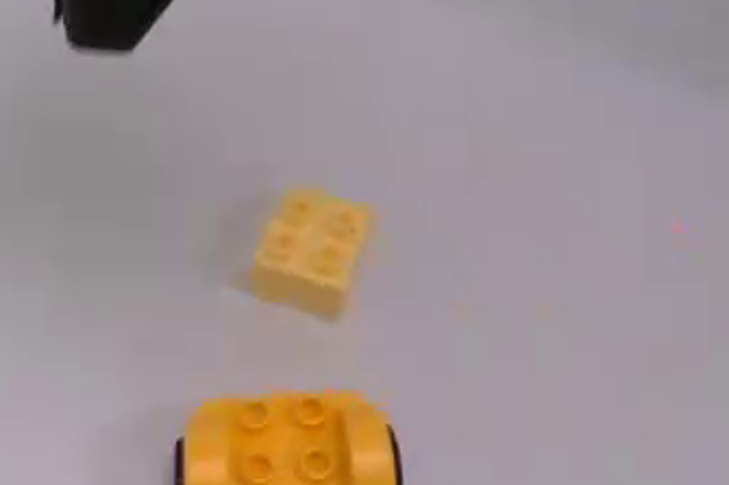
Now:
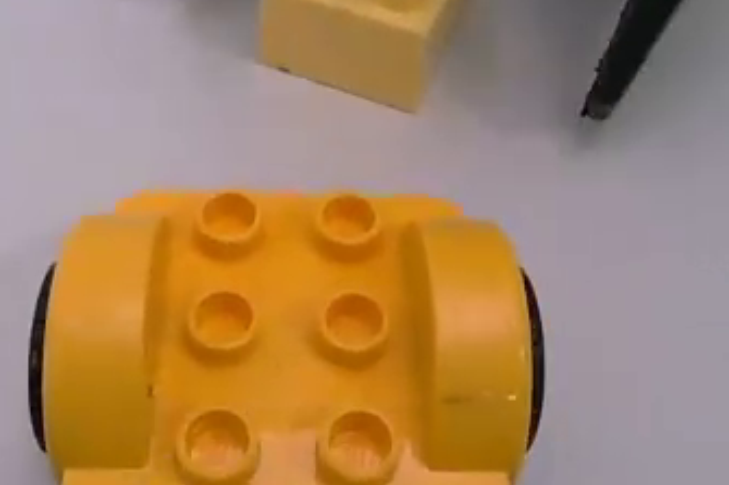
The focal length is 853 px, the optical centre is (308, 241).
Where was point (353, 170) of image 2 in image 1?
[308, 361]
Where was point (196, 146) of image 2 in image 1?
[221, 352]
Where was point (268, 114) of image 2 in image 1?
[258, 327]
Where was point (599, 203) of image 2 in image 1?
[441, 370]
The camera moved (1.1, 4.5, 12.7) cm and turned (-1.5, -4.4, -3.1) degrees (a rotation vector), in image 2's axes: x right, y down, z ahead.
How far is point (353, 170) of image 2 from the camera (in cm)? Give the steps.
Match in image 1: (308, 361)
Lens distortion: small
Corrected for the turn = (308, 361) rotated by (1.5, 4.4, 3.1) degrees = (368, 340)
Shift in y = 340 - 170 = 170 px
Pixels from centre = 340 - 241 = 99 px
Depth = (focal length * move down - pixels from centre * move ahead) / shift = (853 * 4.5 - 99 * 12.7) / 170 = (3838.5 - 1257.3) / 170 = 2581.2 / 170 = 15.2 cm
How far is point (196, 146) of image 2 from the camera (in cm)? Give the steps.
Match in image 1: (221, 352)
Lens distortion: small
Corrected for the turn = (221, 352) rotated by (1.5, 4.4, 3.1) degrees = (282, 326)
Shift in y = 326 - 146 = 180 px
Pixels from centre = 326 - 241 = 85 px
Depth = (focal length * move down - pixels from centre * move ahead) / shift = (853 * 4.5 - 85 * 12.7) / 180 = (3838.5 - 1079.5) / 180 = 2759 / 180 = 15.3 cm
